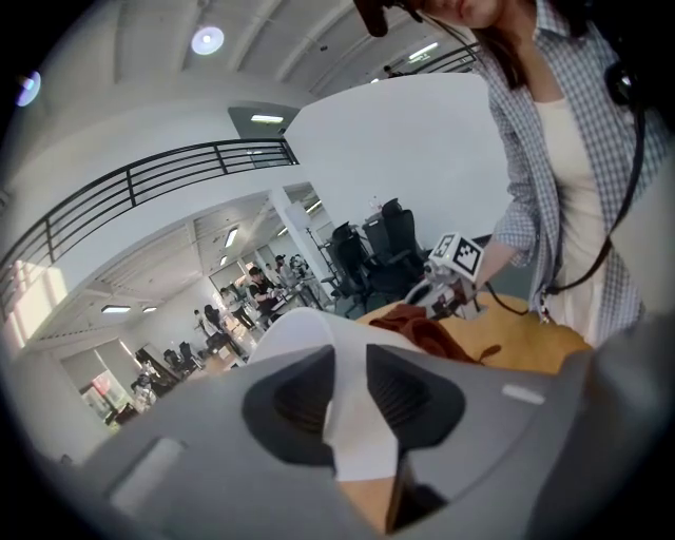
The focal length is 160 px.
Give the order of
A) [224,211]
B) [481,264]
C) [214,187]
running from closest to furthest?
[481,264]
[214,187]
[224,211]

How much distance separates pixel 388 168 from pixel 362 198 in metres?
0.68

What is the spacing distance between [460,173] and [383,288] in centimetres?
189.2

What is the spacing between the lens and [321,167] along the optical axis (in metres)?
2.67

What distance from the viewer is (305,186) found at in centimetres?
303.1

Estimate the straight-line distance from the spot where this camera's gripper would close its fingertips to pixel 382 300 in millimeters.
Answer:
2029

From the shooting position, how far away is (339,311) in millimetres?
2322

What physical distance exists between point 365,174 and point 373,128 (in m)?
0.73

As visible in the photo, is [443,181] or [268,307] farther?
[268,307]

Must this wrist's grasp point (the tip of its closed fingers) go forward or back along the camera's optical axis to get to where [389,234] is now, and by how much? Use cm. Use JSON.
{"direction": "forward", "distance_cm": 162.1}

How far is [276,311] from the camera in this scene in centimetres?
227.2

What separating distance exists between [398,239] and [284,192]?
7.064 feet

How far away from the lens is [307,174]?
2.90 meters

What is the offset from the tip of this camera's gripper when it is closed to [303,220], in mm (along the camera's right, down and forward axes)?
(-582, -740, 2073)

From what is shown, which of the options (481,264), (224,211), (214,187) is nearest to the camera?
(481,264)

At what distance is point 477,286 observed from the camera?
0.23 m

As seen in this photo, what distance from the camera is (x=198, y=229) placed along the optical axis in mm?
2252

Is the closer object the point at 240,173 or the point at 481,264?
the point at 481,264

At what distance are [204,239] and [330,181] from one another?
2.90 metres

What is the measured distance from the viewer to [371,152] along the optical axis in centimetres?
210.7

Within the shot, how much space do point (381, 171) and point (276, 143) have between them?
2383 millimetres

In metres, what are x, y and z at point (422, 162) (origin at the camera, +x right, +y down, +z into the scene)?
(1.105, -1.483, 1.844)

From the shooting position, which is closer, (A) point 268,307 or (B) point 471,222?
(B) point 471,222

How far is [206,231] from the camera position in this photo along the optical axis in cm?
251.9

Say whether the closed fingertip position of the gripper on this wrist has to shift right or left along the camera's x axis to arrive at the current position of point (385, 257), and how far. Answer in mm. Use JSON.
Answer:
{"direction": "right", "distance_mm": 521}

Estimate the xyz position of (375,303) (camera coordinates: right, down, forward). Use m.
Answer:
(0.433, 0.459, 2.049)

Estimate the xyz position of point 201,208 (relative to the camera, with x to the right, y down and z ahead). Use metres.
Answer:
(-1.854, -0.795, 1.600)
